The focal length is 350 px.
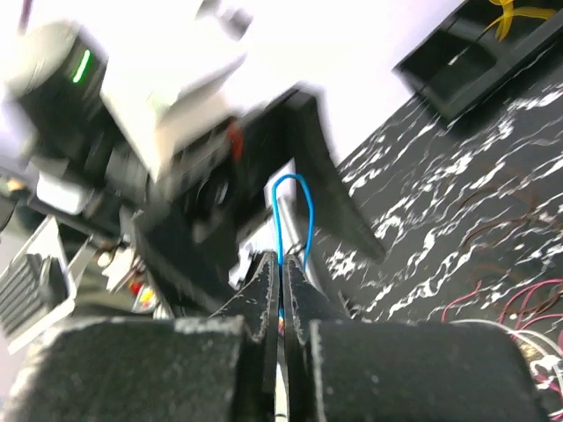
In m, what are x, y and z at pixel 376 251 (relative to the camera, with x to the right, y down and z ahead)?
(0.064, 0.026, 0.240)

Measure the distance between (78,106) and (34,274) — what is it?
72.7 centimetres

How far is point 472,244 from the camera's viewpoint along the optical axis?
0.481 m

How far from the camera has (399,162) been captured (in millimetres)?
661

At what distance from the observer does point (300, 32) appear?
674 millimetres

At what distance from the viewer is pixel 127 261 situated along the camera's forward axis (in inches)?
55.57

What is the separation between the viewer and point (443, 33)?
64.7 cm

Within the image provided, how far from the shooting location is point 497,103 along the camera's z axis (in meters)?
0.566

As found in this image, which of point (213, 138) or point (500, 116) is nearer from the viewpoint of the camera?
point (213, 138)

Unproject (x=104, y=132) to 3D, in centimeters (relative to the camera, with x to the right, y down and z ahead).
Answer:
(-11.6, -5.3, 22.0)

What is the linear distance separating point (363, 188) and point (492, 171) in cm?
23.8

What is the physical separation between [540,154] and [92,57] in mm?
544

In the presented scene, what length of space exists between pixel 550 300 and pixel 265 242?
22.01 inches

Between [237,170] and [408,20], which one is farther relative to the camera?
[408,20]

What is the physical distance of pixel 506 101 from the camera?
1.824 feet

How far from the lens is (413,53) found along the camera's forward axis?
0.667 metres

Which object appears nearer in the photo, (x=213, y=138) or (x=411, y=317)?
(x=213, y=138)
